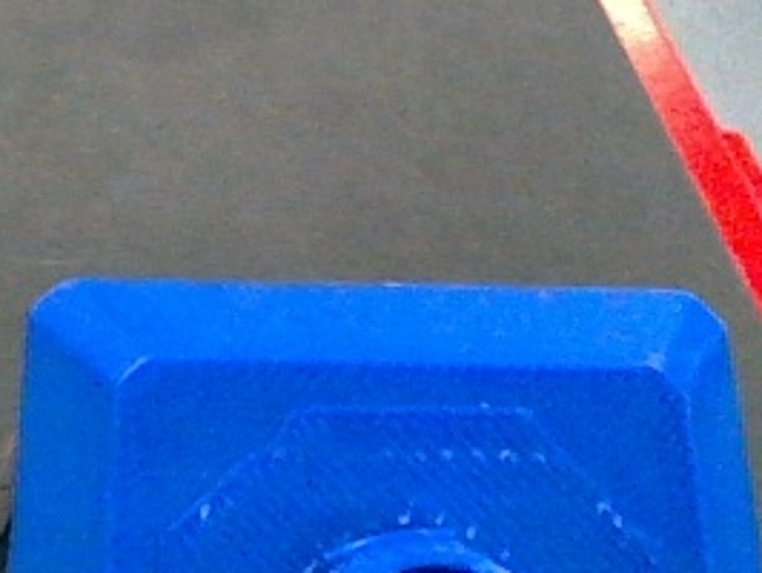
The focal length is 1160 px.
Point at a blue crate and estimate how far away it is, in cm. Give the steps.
Pixel: (373, 551)
Edge pixels: (12, 548), (757, 548)
Apparent span = 757 − 12 = 745 px
Real span ≈ 4.3 cm
Distance from the camera = focal length × real span / apparent span = 1160 × 4.3 / 745 = 6.7 cm
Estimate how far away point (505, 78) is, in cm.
56.0
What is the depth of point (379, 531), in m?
0.07
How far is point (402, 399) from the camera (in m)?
0.07
